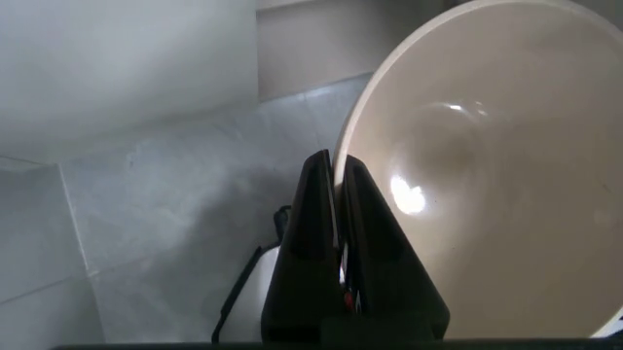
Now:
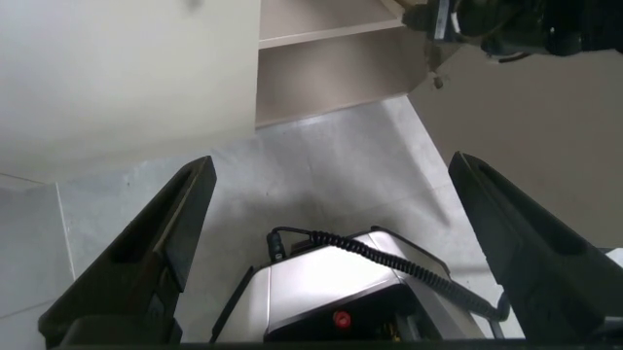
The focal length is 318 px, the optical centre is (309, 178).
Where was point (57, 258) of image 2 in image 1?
[65, 239]
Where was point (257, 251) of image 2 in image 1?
[265, 229]
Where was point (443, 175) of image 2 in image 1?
hidden
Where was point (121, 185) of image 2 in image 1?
[123, 164]
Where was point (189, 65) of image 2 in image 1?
[178, 30]
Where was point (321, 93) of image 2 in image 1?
[328, 60]
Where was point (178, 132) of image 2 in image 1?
[176, 107]
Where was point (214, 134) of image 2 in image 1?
[215, 108]
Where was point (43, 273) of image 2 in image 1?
[51, 255]
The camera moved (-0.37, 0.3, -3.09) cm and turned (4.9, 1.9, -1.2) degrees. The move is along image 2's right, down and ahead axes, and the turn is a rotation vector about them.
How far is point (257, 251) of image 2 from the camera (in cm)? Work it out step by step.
Same point in image 1: (265, 229)
Lens distortion: small
Without the rotation = (265, 229) rotated by (-4.9, -1.9, 1.2) degrees = (252, 257)
Parallax in y = 257 - 251 = 6 px, too small to triangulate
Depth ≈ 72.0 cm
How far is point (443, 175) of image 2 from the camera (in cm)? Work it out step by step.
Same point in image 1: hidden, so can't triangulate
Depth ≈ 85.1 cm
